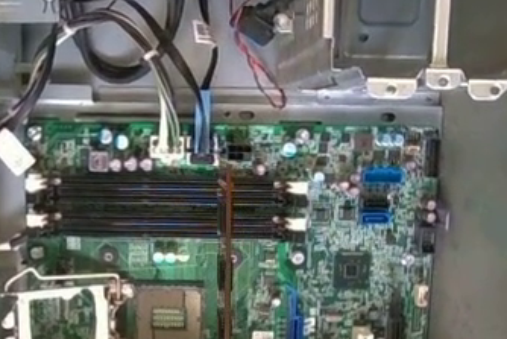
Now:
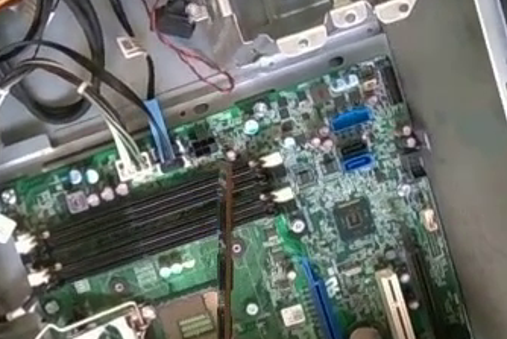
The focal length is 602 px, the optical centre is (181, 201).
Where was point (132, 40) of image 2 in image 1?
[207, 27]
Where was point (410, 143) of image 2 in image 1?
[430, 218]
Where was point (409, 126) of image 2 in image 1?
[434, 202]
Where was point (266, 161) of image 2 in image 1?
[291, 187]
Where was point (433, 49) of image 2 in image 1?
[489, 138]
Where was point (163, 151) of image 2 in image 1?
[199, 142]
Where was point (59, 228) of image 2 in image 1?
[72, 180]
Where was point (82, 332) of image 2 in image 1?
[58, 286]
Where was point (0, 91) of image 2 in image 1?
[67, 30]
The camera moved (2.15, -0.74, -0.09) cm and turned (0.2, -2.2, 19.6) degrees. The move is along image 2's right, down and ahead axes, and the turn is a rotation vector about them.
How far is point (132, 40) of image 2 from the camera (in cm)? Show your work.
In image 1: (207, 27)
Lens distortion: small
Corrected for the turn = (207, 27) rotated by (-0.2, 2.2, -19.6) degrees = (170, 27)
Shift in x = 170 - 132 = 38 px
Pixels from centre = 170 - 181 = -11 px
Depth = (focal length × move right - pixels from centre × move ahead) / shift = (602 × 2.15 - (-11) × (-0.09)) / 38 = (1294.3 - 0.99) / 38 = 1293.31 / 38 = 34.0 cm
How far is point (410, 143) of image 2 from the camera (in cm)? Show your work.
In image 1: (430, 218)
Lens distortion: small
Corrected for the turn = (430, 218) rotated by (-0.2, 2.2, -19.6) degrees = (448, 130)
Shift in x = 448 - 410 = 38 px
Pixels from centre = 448 - 181 = 267 px
Depth = (focal length × move right - pixels from centre × move ahead) / shift = (602 × 2.15 - 267 × (-0.09)) / 38 = (1294.3 - (-24.03)) / 38 = 1318.33 / 38 = 34.7 cm
